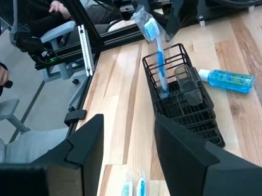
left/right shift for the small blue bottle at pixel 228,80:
right: 20 cm
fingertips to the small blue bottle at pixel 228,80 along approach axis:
24 cm
